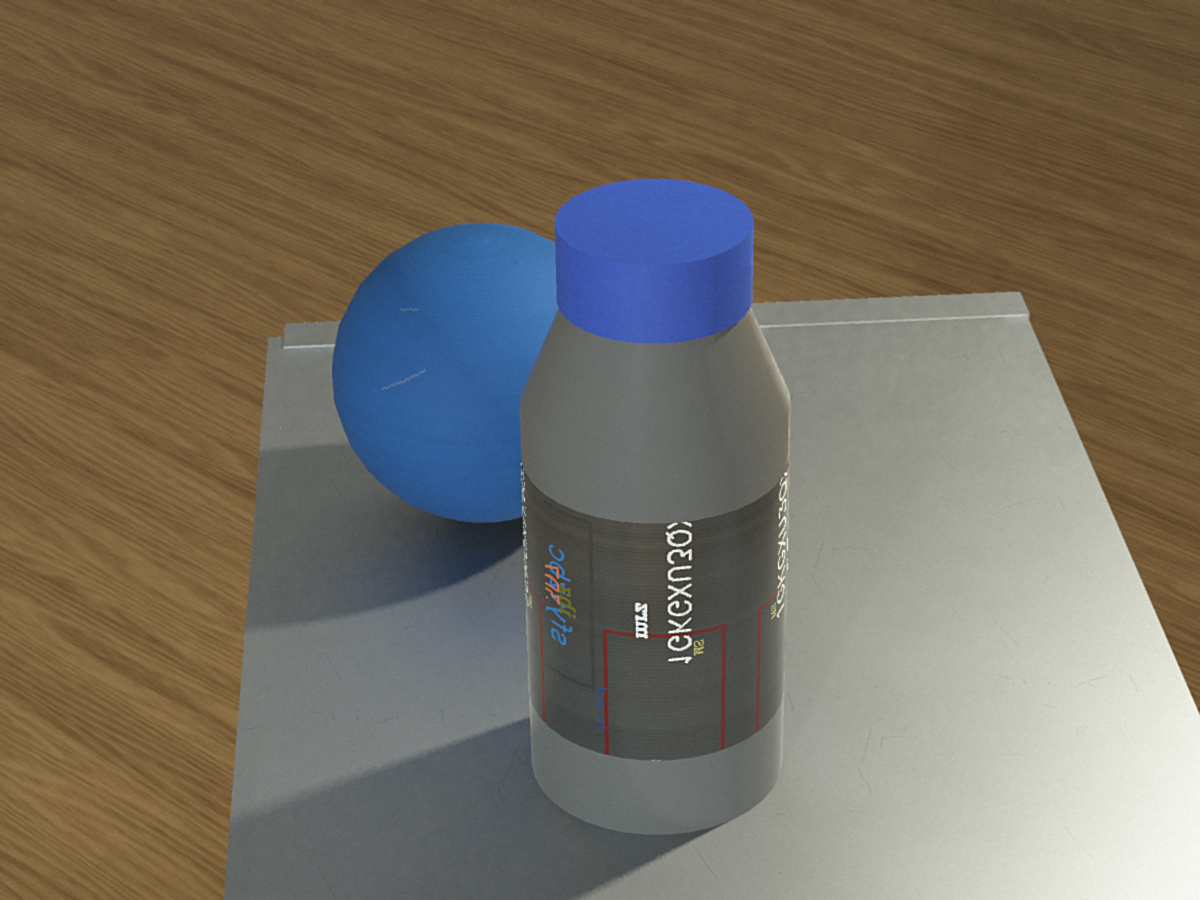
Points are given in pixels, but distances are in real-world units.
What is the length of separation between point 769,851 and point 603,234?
0.105 m

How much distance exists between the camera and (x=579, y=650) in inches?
17.18

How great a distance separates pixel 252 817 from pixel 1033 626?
14.6cm

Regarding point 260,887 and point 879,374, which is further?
point 879,374

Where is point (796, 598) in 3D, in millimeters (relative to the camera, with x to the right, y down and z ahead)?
(36, 27, 510)

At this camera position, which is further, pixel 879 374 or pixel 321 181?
pixel 321 181

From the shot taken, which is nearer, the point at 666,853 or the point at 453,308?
the point at 666,853

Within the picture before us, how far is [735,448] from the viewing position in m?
0.418

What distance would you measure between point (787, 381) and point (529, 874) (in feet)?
0.555

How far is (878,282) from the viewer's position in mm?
1778

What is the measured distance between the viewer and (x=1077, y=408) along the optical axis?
1.633 meters

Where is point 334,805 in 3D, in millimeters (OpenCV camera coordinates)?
(-44, 59, 458)

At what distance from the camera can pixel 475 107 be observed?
2.031m

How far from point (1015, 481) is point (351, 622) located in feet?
0.444

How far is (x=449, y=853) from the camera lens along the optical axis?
44.7 cm

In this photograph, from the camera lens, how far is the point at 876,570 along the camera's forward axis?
51.7 cm

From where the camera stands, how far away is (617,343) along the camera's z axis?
41.4cm

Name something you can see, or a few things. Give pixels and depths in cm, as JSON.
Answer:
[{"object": "bottle", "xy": [655, 516], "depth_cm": 41.9}]
